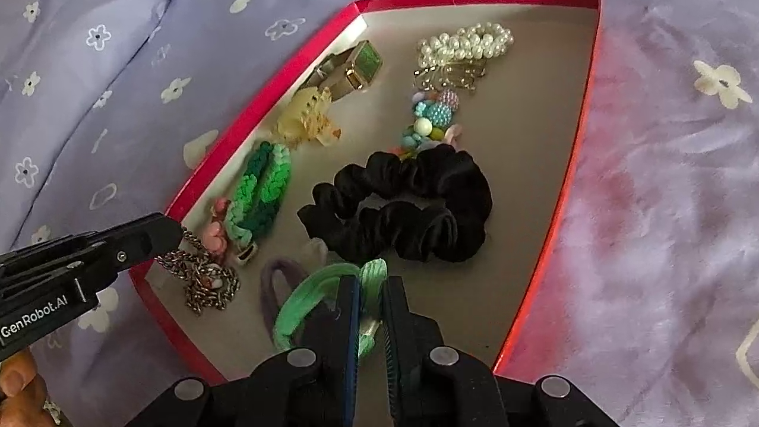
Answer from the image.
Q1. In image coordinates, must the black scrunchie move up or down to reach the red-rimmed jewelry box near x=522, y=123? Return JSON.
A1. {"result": "up"}

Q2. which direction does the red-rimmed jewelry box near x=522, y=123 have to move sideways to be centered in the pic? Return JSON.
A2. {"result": "left"}

